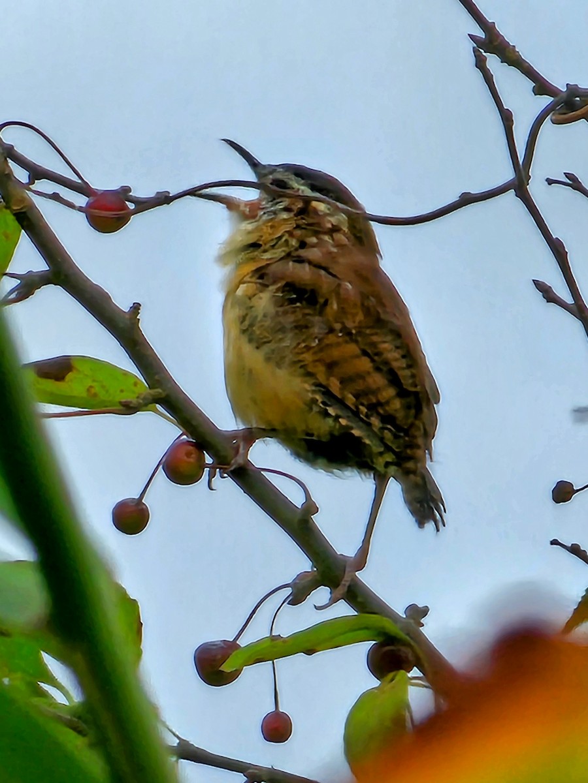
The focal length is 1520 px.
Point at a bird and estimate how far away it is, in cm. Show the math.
Position in the image: (325, 342)
Opposite edges: (227, 138), (365, 561)
Apparent span = sqrt((365 - 227)^2 + (561 - 138)^2) = 445 px
Actual span: about 11.1 cm
Depth = focal length * actual span / apparent span = 1520 * 11.1 / 445 = 37.9 cm
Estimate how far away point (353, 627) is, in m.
0.23
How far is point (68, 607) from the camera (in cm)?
16.1
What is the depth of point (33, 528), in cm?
16.0
